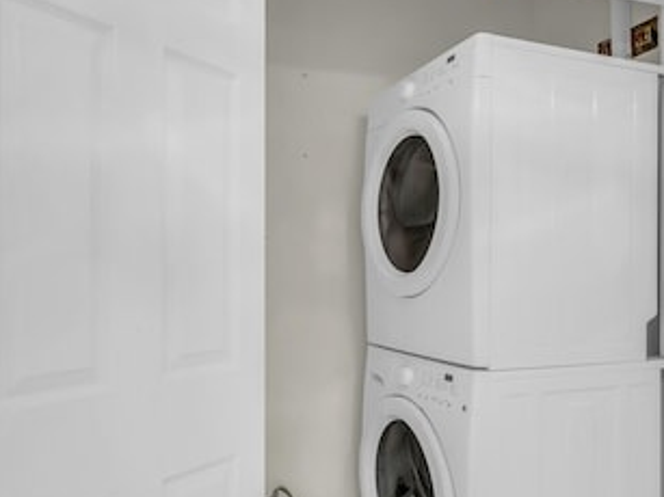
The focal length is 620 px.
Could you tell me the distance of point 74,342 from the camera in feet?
3.34

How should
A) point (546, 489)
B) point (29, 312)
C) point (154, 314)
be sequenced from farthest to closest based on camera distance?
1. point (546, 489)
2. point (154, 314)
3. point (29, 312)

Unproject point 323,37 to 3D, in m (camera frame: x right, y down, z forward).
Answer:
(-0.03, -0.83, 2.55)

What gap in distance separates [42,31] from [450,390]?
50.6 inches

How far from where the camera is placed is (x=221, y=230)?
4.25 feet

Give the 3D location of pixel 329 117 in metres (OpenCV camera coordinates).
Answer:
(-0.01, -0.51, 2.52)

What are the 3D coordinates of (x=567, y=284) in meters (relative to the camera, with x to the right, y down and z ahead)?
(0.67, 0.11, 1.75)

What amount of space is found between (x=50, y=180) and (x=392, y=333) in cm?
133

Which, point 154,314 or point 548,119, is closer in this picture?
point 154,314

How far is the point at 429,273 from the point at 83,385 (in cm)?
107

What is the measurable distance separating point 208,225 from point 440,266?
77 cm

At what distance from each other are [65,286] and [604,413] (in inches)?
59.2

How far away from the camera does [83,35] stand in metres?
1.05

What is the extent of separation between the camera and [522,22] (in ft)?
9.32

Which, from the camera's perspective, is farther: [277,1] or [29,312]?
[277,1]

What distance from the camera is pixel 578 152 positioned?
179cm

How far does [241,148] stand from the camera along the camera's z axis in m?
1.35

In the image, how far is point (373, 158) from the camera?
2214mm

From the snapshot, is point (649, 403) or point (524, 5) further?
point (524, 5)

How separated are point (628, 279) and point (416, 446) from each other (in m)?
0.82

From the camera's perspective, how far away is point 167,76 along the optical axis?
119 cm

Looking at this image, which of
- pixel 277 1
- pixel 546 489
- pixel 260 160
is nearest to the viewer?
pixel 260 160

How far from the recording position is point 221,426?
128 centimetres
